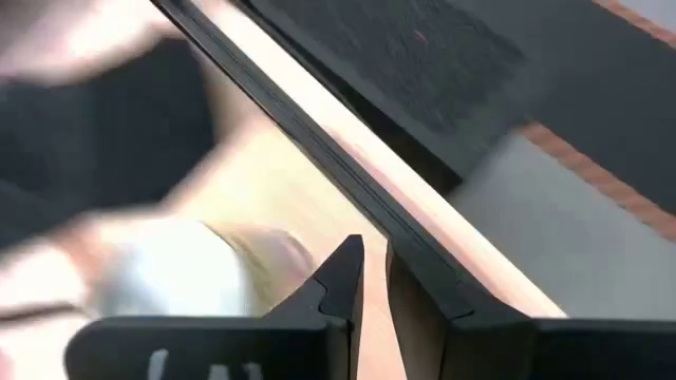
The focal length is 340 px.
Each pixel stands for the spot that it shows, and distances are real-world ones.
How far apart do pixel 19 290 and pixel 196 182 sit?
207mm

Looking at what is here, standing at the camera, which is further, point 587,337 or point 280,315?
point 280,315

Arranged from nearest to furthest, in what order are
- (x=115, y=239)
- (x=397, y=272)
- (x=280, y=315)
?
1. (x=280, y=315)
2. (x=397, y=272)
3. (x=115, y=239)

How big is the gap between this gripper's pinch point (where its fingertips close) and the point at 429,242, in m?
0.120

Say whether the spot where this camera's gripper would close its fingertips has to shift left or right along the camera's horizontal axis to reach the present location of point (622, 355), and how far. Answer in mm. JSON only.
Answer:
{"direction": "right", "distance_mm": 19}

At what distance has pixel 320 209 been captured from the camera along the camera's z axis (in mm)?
215

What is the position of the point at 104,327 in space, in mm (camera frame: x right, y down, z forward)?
(-24, 14, 35)

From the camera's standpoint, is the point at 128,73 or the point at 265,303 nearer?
the point at 265,303

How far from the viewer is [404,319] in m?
0.086

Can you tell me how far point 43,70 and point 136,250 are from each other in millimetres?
222

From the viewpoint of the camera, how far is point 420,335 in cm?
7.4

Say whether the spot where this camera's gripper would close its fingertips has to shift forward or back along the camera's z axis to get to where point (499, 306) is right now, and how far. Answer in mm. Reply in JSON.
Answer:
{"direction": "back", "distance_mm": 46}

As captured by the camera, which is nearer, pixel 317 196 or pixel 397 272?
pixel 397 272

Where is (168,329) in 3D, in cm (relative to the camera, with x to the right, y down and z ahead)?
(-1.8, 1.4, 3.5)

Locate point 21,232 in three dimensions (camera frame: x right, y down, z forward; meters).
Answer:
(-0.272, 0.034, 0.292)

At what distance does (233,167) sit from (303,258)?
0.079 m

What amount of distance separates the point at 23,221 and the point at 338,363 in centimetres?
36.0

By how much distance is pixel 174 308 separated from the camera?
0.220 meters

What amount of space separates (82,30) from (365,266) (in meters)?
0.338

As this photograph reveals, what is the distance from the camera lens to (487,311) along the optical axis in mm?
61

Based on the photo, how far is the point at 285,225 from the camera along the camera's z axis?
0.217 m

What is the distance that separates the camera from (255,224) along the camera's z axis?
0.222m

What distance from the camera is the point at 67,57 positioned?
1.024 feet

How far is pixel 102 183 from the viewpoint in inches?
10.73

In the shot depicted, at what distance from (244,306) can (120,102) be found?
20.0cm

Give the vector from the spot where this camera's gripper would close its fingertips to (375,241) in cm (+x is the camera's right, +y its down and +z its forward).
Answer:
(1.1, 1.1, 10.0)

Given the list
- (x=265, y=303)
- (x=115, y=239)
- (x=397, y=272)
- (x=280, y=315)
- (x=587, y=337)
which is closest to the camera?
(x=587, y=337)
